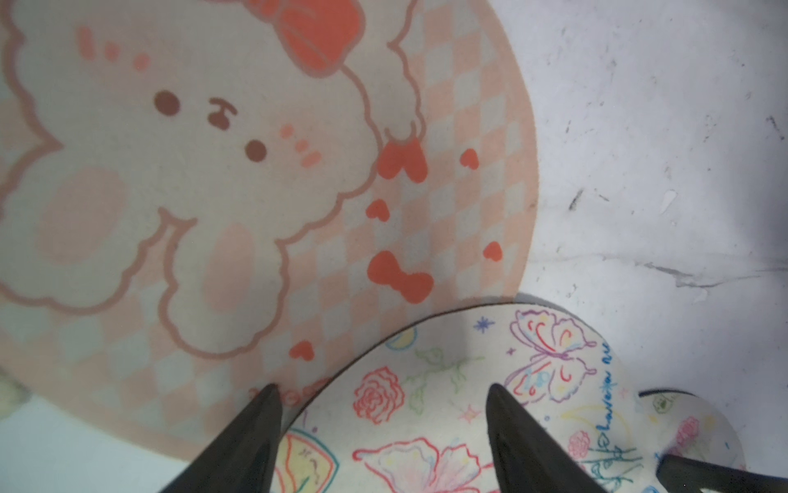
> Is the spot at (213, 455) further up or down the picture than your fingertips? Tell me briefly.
In the picture, the spot at (213, 455) appears further down.
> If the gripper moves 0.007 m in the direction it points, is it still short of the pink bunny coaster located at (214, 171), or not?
yes
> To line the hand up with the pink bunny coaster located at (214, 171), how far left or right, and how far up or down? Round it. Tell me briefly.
Move the gripper 0.05 m to the left and 0.07 m up.
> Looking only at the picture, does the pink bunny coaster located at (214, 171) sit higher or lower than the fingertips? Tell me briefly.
The pink bunny coaster located at (214, 171) is higher in the picture.
